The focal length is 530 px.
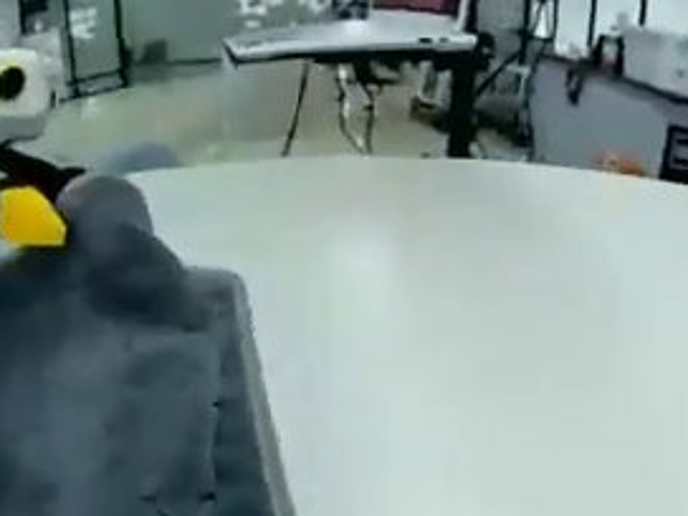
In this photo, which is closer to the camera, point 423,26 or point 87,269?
point 87,269

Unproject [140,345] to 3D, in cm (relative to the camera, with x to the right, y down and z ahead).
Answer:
(-9.7, 3.8, 24.0)

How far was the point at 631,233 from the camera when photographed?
0.409 m

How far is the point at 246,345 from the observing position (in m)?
0.249

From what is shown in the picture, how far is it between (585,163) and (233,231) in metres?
2.328

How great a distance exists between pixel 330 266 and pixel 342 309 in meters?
0.051

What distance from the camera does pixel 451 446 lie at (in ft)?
0.650

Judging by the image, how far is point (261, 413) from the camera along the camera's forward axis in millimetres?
210

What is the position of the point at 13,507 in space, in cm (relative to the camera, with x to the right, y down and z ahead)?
(-12.4, 8.4, 15.5)

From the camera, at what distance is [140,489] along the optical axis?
164 mm

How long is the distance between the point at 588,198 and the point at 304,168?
0.908ft

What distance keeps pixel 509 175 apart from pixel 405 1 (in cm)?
32.4

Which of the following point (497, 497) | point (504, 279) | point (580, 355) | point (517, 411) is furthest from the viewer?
point (504, 279)

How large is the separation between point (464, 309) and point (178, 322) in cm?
15.2

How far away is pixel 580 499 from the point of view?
6.75 inches

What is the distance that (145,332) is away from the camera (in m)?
0.248

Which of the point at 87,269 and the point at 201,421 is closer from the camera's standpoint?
the point at 201,421

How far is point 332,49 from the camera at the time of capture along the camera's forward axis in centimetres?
54.0

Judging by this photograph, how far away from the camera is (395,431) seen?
0.206m

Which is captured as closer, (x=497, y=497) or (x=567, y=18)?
(x=497, y=497)

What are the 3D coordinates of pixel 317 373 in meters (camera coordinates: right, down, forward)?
(-0.012, 0.052, 0.241)

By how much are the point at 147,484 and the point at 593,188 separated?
1.650 ft

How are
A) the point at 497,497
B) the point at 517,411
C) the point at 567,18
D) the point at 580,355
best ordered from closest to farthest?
the point at 497,497
the point at 517,411
the point at 580,355
the point at 567,18
